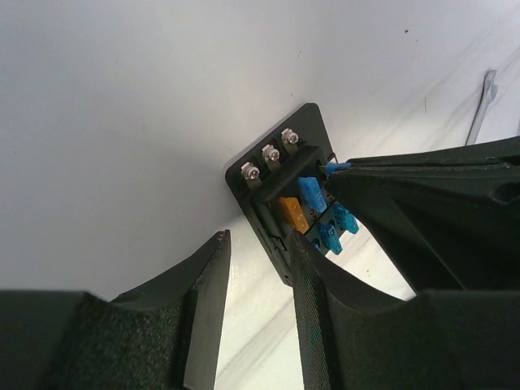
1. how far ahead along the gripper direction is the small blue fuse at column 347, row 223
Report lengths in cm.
1.9
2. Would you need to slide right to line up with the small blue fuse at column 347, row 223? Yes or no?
yes
